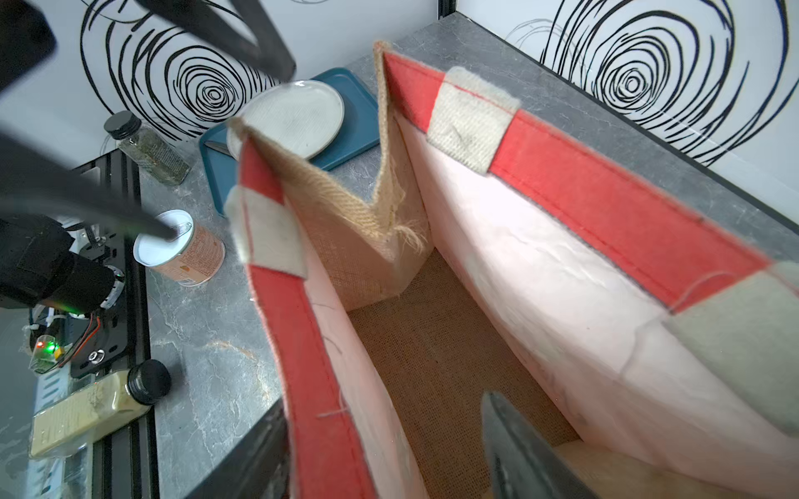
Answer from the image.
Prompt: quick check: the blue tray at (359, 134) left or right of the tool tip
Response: Left, I think.

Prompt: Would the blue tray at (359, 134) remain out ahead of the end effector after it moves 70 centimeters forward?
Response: No.

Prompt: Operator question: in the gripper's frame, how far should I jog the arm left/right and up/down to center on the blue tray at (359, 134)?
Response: It's 5.8 centimeters left and 3.9 centimeters up in the gripper's frame.

